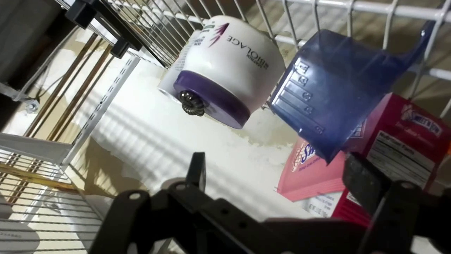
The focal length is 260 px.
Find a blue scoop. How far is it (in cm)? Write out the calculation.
Pixel: (338, 84)
Edges: (314, 35), (384, 95)
Size in pixels = sqrt((384 - 314)^2 + (95 - 35)^2) = 92 px
Physical size ≈ 6.7 cm
Distance = focal length * physical size / size in pixels = 260 * 6.7 / 92 = 18.9 cm
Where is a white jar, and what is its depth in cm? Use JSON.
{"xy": [232, 63], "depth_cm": 24.6}
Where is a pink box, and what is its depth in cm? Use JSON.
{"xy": [415, 116], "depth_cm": 21.8}
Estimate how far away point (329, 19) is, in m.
0.529
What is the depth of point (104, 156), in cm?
70.9
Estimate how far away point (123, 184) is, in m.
0.646
